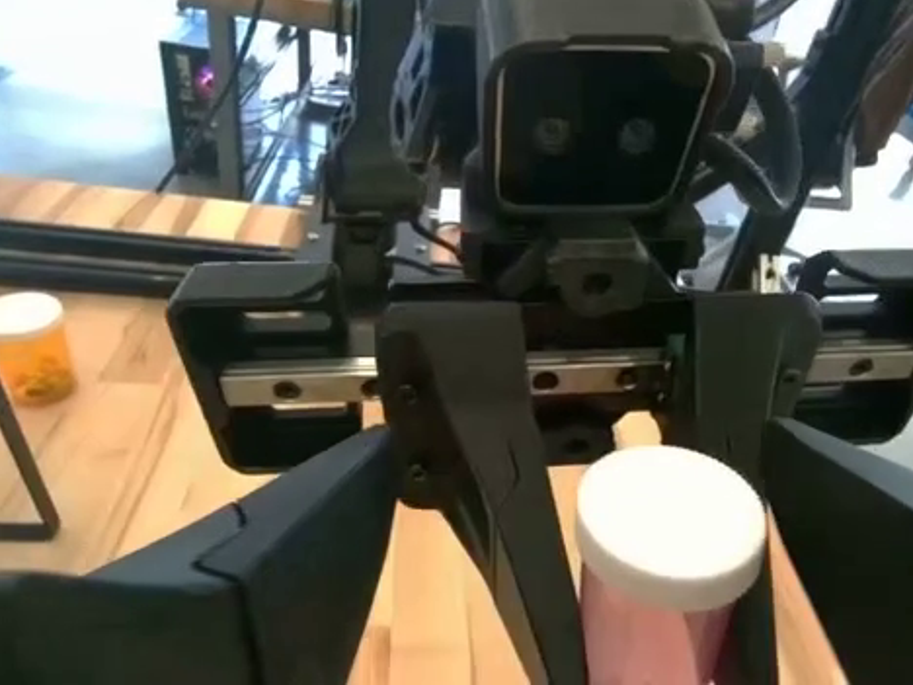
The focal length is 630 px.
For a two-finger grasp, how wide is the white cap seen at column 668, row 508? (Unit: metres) approx. 0.025 metres
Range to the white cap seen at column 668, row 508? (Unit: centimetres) approx. 8.6 centimetres
